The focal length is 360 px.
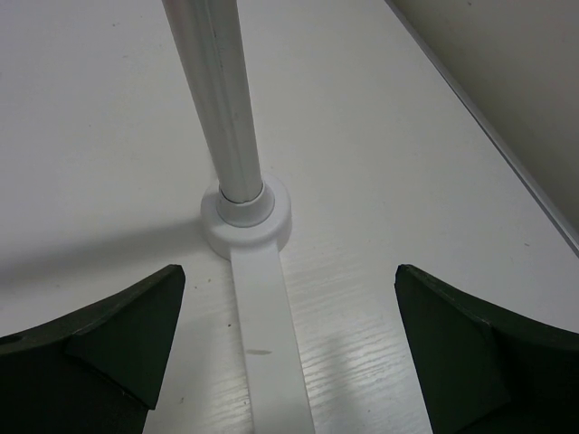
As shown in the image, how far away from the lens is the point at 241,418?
0.18 meters

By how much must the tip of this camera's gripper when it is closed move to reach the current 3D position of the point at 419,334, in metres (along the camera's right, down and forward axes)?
(0.046, 0.018, -0.025)

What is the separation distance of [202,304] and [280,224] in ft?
0.22

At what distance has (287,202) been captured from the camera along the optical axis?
0.742 feet

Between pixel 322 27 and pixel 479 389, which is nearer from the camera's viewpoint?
pixel 479 389

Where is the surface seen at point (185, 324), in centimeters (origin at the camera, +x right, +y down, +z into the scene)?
(-6.4, 6.0, 20.7)

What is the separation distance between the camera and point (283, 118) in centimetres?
29.9

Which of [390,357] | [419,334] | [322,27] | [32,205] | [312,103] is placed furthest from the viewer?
[322,27]

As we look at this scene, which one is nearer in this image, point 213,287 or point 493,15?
point 213,287

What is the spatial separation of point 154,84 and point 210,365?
241 mm

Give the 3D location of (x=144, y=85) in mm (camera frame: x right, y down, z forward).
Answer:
(-132, -118, 307)

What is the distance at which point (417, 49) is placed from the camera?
368mm

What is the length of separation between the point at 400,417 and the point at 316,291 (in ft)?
0.27

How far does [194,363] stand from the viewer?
0.20 metres

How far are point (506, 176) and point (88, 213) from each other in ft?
1.04

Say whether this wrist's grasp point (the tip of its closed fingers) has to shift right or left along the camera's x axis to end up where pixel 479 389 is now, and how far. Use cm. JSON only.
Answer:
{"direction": "right", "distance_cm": 4.7}

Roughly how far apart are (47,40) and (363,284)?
0.36 meters

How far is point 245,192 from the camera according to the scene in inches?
7.72

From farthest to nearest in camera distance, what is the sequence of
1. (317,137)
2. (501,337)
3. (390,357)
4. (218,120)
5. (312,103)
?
(312,103), (317,137), (390,357), (218,120), (501,337)

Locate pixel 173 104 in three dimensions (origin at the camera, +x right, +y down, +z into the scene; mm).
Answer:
(-103, -98, 298)

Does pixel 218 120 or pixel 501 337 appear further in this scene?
pixel 218 120

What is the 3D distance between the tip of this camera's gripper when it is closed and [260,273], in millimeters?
63

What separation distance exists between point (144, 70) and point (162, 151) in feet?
0.33

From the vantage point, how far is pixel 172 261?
0.23 meters

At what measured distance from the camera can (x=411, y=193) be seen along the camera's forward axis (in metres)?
0.27

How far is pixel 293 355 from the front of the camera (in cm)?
18.7

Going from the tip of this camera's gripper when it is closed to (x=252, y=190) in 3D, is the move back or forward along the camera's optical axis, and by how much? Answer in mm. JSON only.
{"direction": "forward", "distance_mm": 49}
